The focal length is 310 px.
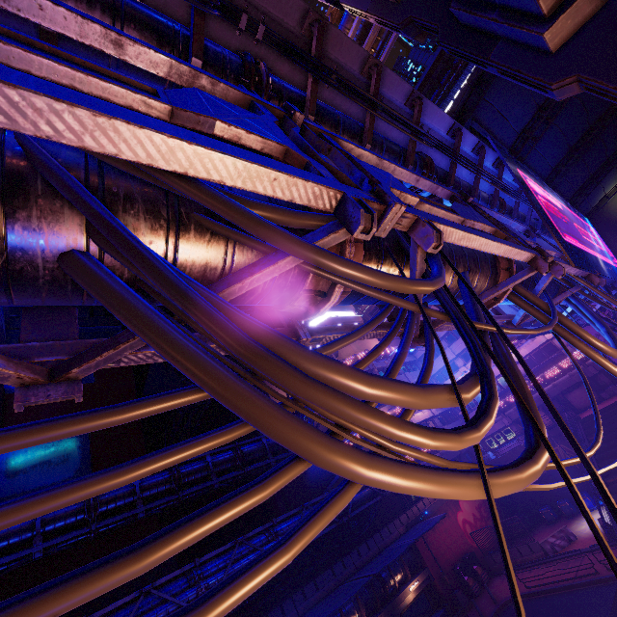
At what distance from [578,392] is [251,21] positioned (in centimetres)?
4098

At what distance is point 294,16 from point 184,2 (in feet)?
5.63

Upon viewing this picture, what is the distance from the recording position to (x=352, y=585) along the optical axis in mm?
17844

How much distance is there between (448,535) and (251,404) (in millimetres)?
33582

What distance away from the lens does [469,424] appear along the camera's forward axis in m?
1.96

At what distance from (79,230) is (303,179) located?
154 centimetres

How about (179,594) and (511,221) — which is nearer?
(511,221)

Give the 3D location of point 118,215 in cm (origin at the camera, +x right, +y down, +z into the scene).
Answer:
(-132, -64, 213)

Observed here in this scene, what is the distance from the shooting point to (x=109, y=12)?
3.58 m

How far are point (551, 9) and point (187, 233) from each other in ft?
14.5

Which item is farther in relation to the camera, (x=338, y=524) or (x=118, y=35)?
(x=338, y=524)

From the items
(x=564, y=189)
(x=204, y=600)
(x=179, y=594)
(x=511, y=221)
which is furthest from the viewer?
(x=179, y=594)

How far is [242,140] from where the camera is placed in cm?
264

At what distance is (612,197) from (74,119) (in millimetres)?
25725

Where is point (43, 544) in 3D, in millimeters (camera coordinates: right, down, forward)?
(-14583, 12989, 17000)

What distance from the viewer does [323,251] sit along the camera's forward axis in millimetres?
2031

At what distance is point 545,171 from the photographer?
513 inches

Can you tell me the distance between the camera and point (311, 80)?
520 cm

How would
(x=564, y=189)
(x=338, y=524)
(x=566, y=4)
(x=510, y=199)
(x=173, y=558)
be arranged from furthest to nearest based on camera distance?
(x=173, y=558)
(x=338, y=524)
(x=564, y=189)
(x=510, y=199)
(x=566, y=4)

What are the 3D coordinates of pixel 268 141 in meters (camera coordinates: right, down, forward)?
(-0.36, -1.49, 2.75)

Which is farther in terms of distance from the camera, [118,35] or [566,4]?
[566,4]

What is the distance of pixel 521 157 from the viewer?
1109cm

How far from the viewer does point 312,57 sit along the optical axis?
507cm
